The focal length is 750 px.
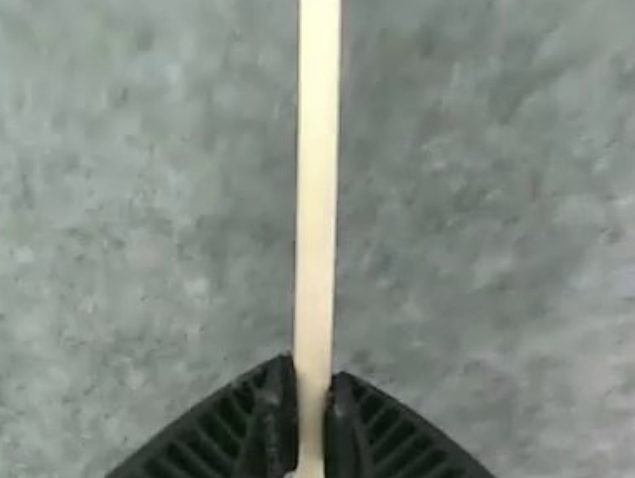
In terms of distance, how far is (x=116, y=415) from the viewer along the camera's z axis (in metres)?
0.138

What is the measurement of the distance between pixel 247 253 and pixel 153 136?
2.7 centimetres

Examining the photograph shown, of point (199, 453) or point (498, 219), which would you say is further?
point (498, 219)

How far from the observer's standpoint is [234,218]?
140mm

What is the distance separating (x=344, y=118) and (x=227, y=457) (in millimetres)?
67

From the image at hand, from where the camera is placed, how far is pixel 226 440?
0.110m

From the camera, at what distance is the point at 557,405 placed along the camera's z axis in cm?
14.6

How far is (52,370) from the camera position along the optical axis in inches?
5.39

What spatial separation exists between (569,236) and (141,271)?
0.272 ft

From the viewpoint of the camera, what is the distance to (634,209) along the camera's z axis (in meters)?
0.148

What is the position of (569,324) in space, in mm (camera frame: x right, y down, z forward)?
(50, 17, 146)

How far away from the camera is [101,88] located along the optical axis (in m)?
0.138

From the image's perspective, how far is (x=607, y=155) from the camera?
0.485 ft

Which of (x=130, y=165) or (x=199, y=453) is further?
(x=130, y=165)

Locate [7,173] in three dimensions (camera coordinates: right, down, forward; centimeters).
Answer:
(-5.4, -1.1, 13.6)

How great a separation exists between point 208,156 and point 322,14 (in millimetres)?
34

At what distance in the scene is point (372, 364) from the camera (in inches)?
5.60

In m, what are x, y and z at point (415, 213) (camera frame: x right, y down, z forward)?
(0.019, -0.005, 0.144)

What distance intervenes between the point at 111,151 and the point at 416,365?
0.069 m

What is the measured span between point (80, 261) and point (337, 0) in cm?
6.7
